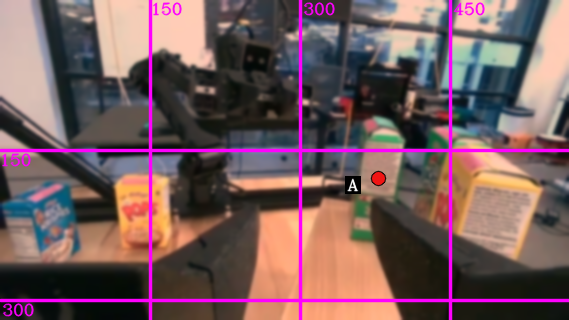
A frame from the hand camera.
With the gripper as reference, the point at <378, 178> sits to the right.
